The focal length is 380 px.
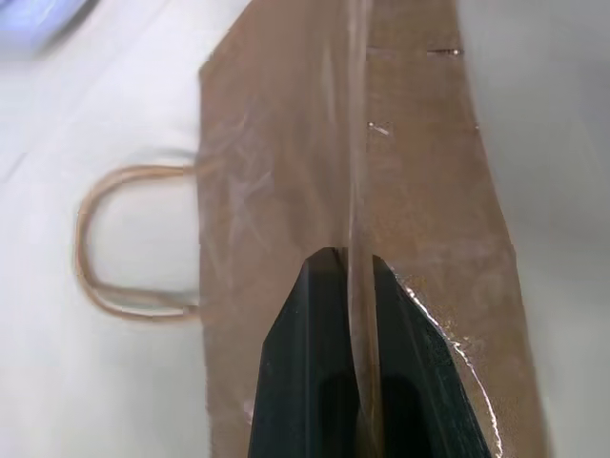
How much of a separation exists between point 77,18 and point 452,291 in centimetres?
31.8

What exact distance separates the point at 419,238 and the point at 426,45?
0.08m

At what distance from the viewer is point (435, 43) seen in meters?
0.15

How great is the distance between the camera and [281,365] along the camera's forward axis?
0.06m

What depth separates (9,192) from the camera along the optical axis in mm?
285

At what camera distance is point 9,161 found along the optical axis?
29.5cm

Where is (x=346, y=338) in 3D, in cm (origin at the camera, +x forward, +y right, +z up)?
(6.5, 0.7, -1.9)

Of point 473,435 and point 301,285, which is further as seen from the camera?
point 301,285

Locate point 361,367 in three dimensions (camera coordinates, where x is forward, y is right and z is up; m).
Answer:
(0.062, 0.009, -0.023)

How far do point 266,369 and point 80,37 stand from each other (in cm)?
32.2

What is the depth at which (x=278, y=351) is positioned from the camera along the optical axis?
0.06 metres

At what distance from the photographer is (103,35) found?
28.0 centimetres

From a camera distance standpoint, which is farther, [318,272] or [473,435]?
[318,272]

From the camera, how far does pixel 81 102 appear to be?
27.2cm

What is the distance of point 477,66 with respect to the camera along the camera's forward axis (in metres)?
0.15

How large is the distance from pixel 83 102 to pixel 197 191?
16.7 cm

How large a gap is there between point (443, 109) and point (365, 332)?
0.11 meters

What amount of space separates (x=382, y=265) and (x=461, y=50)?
12.0cm

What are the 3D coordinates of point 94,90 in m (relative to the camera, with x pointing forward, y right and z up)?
(0.268, -0.152, 0.101)

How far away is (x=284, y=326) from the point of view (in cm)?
6.8
